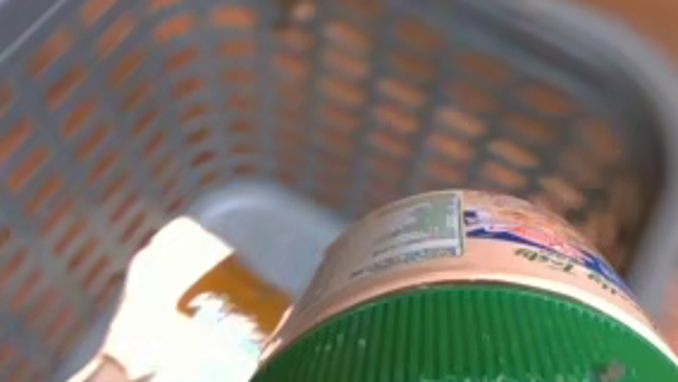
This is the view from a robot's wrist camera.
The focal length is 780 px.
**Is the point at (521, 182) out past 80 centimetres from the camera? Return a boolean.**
False

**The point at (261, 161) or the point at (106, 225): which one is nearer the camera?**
The point at (106, 225)

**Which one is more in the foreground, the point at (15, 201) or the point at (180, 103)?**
The point at (15, 201)

